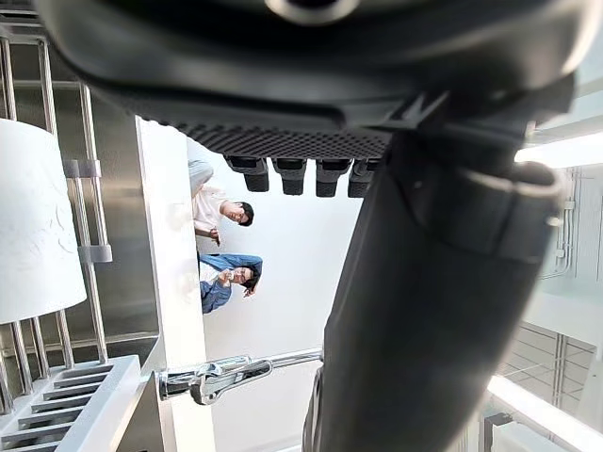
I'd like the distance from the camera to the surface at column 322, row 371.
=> 7.6 cm.
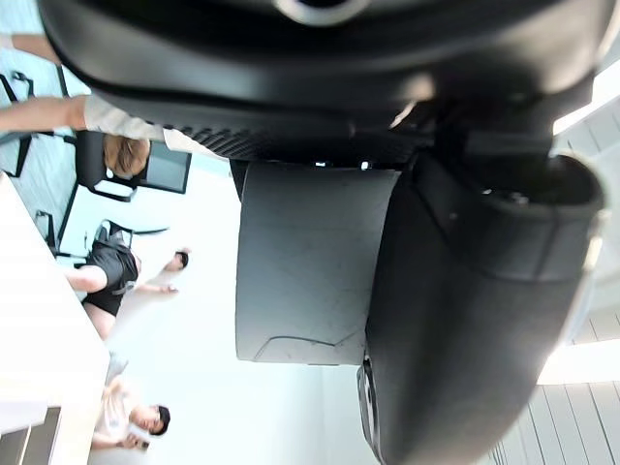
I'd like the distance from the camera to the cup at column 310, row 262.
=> 7.6 cm.
